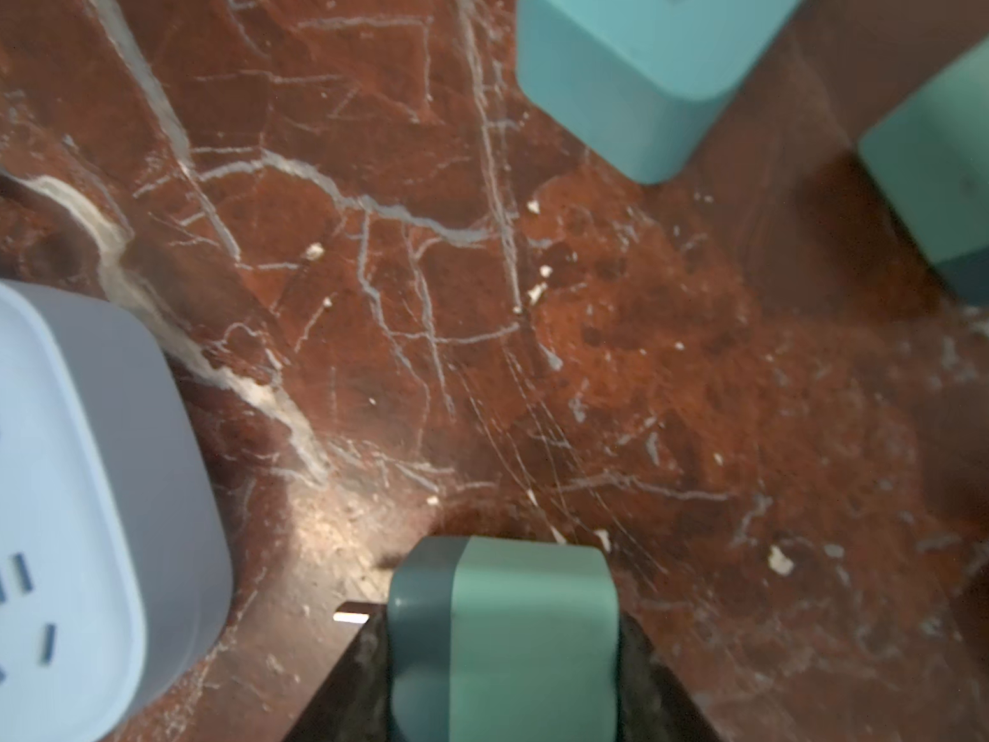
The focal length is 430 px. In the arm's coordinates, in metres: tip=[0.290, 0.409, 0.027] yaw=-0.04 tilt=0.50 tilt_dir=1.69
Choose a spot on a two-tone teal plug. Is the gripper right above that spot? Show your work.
Two-tone teal plug: pixel (528, 637)
Going straight down, the gripper lands at: (489, 632)
Error right in the image ≈ 0.008 m
Error up in the image ≈ 0.004 m
Image right, in the arm's axes = (cos(yaw), sin(yaw)) = (cos(-0.04), sin(-0.04)) = (0.999, -0.040)
Image up, in the arm's axes = (-sin(yaw), cos(yaw)) = (0.040, 0.999)
Move = error right · image right + error up · image up = 0.008 · (0.999, -0.040) + 0.004 · (0.040, 0.999) = (0.008, 0.004) m
Goal = tip + move = (0.290, 0.409) + (0.008, 0.004) = (0.298, 0.413) m
Distance to move = √(0.008² + 0.004²) = 0.009 m
Lined up (within 0.02 m)? 0.009 < 0.02, so yes
